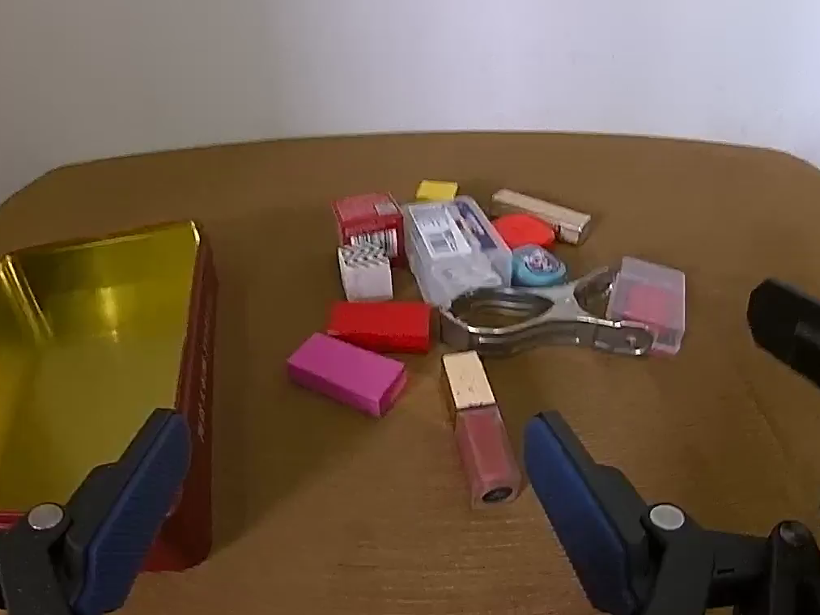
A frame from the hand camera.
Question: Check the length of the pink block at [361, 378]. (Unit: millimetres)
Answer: Around 73 millimetres, longest side.

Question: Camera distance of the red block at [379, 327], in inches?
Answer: Estimated at 13.3 inches.

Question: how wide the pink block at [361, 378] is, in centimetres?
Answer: Somewhere near 3.7 centimetres.

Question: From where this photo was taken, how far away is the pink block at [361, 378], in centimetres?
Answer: 30.0 centimetres, roughly.

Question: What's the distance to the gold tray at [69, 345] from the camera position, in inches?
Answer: The gold tray at [69, 345] sits about 14.6 inches away.

